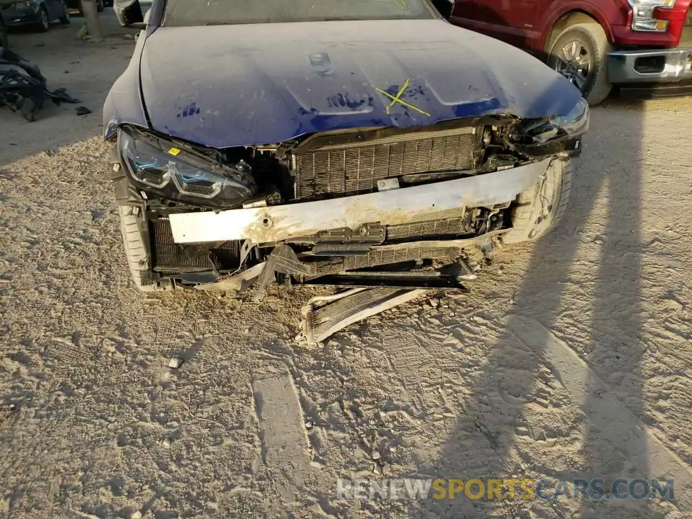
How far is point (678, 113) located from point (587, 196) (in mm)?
2836

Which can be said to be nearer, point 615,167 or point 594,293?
point 594,293

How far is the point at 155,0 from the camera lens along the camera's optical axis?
3424 millimetres

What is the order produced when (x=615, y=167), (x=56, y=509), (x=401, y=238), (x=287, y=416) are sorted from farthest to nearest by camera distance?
1. (x=615, y=167)
2. (x=401, y=238)
3. (x=287, y=416)
4. (x=56, y=509)

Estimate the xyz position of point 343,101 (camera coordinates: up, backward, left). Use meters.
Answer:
(0.70, -2.31, 0.01)

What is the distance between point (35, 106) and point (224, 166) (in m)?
5.29

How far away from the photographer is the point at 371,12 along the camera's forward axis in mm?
3521

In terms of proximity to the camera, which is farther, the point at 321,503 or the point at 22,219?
the point at 22,219

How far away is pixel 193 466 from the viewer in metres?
1.99

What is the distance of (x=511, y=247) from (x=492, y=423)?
1531 millimetres

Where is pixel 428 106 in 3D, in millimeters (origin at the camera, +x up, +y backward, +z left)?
(679, -2320, -369)

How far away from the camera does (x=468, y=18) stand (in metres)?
7.59

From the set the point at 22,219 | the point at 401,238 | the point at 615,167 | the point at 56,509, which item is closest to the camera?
the point at 56,509

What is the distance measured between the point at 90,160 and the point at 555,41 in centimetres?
539

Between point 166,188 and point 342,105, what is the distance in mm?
831

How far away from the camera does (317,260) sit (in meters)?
2.57

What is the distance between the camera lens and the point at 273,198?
224 cm

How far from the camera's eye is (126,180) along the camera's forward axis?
2.23 metres

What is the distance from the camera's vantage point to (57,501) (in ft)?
6.08

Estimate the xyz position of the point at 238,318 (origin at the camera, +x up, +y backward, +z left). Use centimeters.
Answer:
(-32, -279, 57)

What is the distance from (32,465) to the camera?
78.2 inches

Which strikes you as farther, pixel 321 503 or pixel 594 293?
pixel 594 293

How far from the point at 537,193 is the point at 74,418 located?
8.42ft
